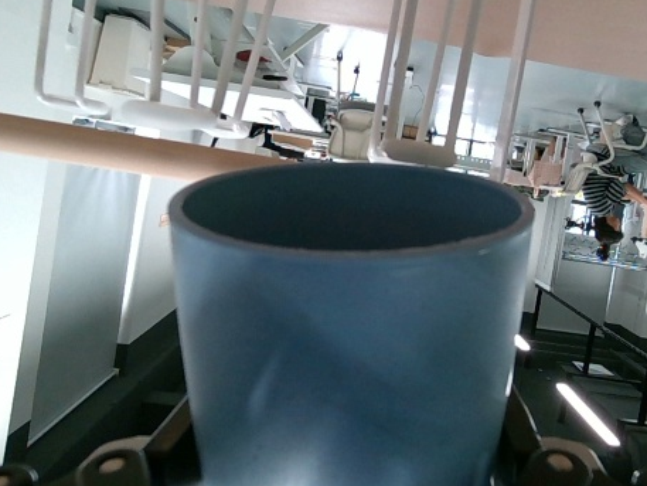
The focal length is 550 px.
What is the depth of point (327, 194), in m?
0.14
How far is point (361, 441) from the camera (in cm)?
9.6
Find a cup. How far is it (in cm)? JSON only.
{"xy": [353, 337], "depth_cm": 9.1}
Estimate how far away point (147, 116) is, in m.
0.20
